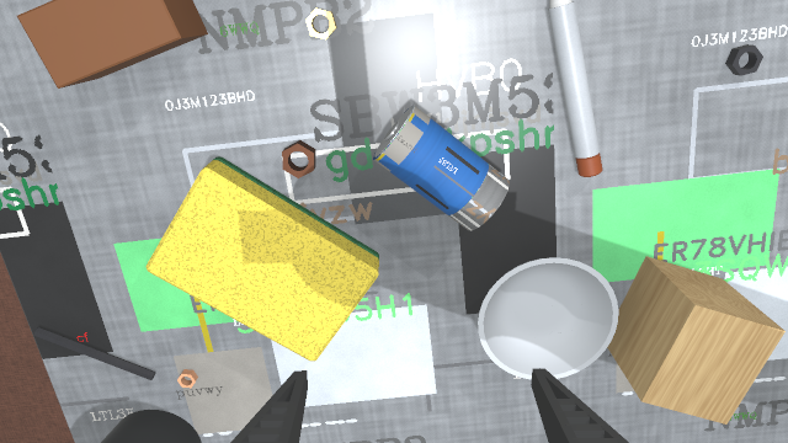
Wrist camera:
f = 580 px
(1) distance left right from fingers to the nut at pixel (293, 167) (cm)? Use a full sentence.
Solution: The lateral offset of the nut at pixel (293, 167) from the gripper fingertips is 5.8 centimeters left.
(2) For the tool to point directly at the battery, does it move up or down in the camera picture? Use a full sentence.
Solution: For the jaws to point directly at the battery, the camera frame direction is up.
(3) how far forward must the claw go to be level with the block at pixel (106, 35)
Give it in cm. Use a full sentence.
Solution: The approach-axis offset between the TCP and the block at pixel (106, 35) is 10.4 centimeters.
